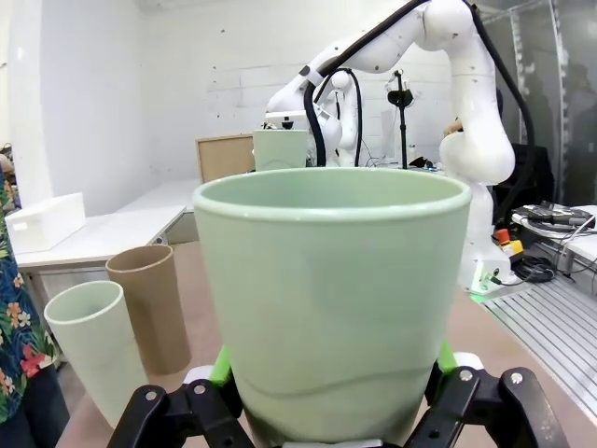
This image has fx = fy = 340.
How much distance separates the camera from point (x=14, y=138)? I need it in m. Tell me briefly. Estimated at 1.3 meters.
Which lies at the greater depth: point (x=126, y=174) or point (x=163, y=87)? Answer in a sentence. Point (x=163, y=87) is farther.
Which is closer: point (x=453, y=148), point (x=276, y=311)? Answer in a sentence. Point (x=276, y=311) is nearer.
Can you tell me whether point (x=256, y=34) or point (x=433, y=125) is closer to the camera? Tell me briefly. Point (x=256, y=34).
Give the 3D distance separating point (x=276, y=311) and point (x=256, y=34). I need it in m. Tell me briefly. approx 3.6 meters
